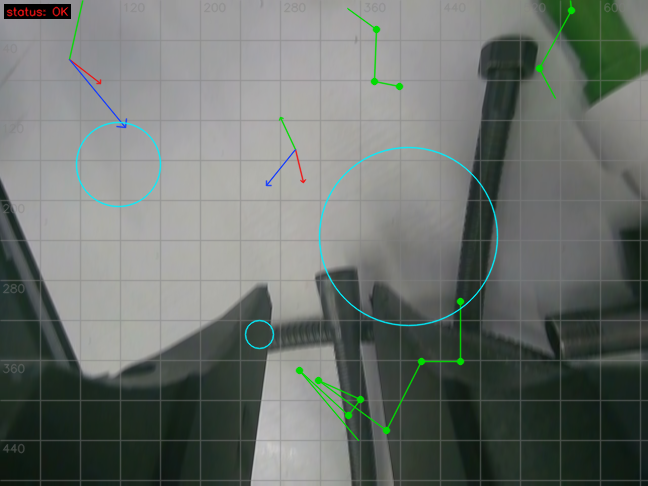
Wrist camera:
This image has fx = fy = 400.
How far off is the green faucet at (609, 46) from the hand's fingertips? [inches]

6

